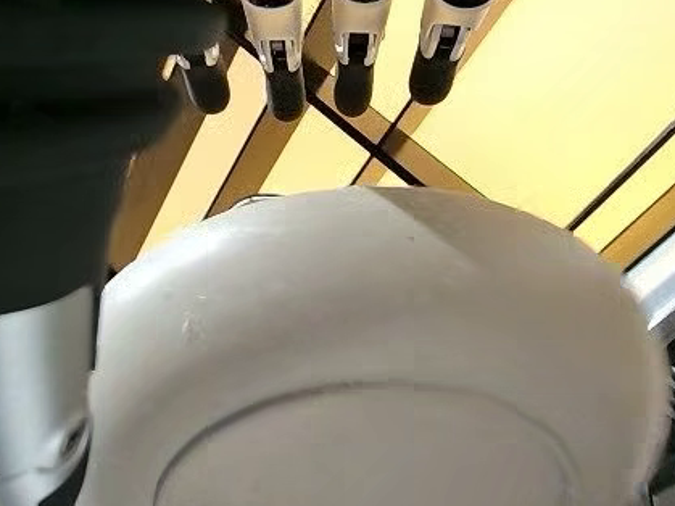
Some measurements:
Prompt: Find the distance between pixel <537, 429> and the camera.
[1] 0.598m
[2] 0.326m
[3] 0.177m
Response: [3] 0.177m

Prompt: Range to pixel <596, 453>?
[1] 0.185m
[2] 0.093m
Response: [1] 0.185m

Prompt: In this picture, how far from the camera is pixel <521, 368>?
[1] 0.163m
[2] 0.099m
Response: [1] 0.163m

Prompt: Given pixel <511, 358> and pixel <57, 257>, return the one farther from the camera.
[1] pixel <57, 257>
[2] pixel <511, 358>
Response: [2] pixel <511, 358>

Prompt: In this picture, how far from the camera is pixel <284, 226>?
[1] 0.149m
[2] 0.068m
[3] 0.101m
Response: [1] 0.149m

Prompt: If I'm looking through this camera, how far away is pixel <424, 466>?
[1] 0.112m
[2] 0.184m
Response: [2] 0.184m

